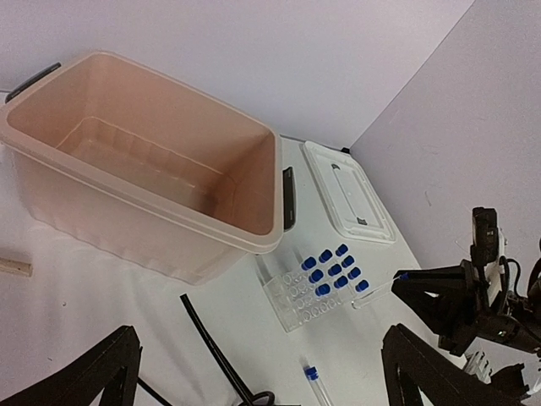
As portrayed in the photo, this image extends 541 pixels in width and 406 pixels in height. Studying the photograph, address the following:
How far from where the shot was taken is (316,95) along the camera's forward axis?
2.260 feet

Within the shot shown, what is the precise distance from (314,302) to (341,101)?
0.577m

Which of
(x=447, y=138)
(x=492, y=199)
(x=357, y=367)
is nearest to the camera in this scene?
(x=357, y=367)

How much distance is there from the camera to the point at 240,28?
18.83 inches

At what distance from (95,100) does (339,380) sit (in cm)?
52.6

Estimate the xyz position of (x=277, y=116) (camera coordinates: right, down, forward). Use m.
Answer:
(0.038, -0.205, 0.703)

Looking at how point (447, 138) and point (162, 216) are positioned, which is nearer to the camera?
point (162, 216)

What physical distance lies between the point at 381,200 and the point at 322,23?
0.536 meters

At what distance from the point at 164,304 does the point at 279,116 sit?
0.543 meters

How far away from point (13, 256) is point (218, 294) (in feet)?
0.837

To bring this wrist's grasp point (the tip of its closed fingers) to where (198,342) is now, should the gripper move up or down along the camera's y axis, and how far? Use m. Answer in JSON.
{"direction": "down", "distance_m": 0.111}

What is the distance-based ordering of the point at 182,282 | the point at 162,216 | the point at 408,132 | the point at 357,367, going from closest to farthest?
the point at 162,216
the point at 182,282
the point at 357,367
the point at 408,132

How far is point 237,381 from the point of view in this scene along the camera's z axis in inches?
10.82

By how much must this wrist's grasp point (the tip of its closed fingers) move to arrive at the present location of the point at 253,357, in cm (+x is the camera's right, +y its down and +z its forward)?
(-1.1, 14.0, 22.0)

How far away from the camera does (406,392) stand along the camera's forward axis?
0.075 meters

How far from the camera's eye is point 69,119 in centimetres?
31.1

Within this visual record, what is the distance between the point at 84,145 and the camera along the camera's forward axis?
375 millimetres

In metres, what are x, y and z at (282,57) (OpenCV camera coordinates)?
(0.043, -0.301, 0.564)

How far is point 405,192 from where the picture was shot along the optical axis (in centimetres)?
76.5

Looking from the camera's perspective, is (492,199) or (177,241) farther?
(492,199)

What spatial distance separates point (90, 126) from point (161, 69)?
0.193 meters

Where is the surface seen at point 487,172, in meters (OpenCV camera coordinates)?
(0.564, -0.065, 0.569)

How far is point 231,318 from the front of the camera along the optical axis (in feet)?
1.099

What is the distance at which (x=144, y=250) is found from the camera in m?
0.283

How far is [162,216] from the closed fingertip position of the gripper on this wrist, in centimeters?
14.9

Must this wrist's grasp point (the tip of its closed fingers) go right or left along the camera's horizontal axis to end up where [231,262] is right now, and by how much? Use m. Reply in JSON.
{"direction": "left", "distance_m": 0.031}

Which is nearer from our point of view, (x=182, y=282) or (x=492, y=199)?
(x=182, y=282)
